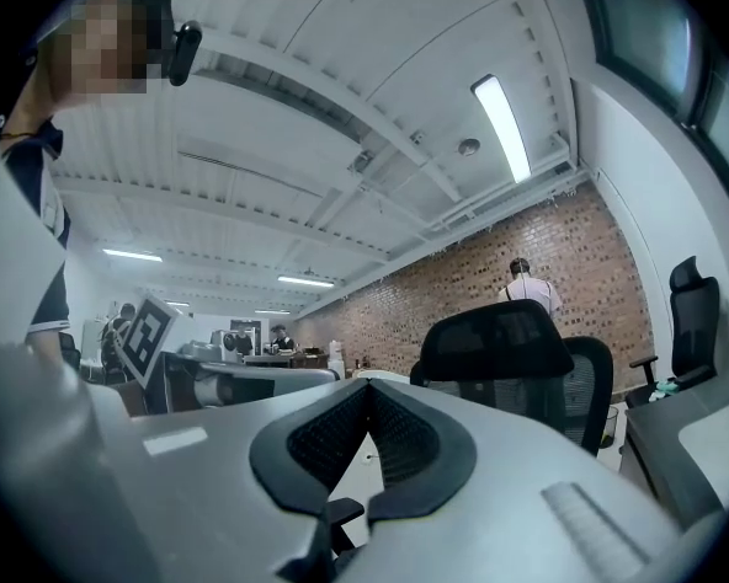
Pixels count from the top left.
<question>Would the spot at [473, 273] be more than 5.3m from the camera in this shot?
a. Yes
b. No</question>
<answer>b</answer>
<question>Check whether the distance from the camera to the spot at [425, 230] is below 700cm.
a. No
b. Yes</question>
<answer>b</answer>
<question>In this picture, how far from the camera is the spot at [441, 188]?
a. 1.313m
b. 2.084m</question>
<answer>b</answer>
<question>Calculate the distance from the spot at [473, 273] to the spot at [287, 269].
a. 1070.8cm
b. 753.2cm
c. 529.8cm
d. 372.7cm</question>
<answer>d</answer>
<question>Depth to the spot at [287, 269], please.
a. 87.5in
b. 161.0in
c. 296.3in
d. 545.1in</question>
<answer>b</answer>
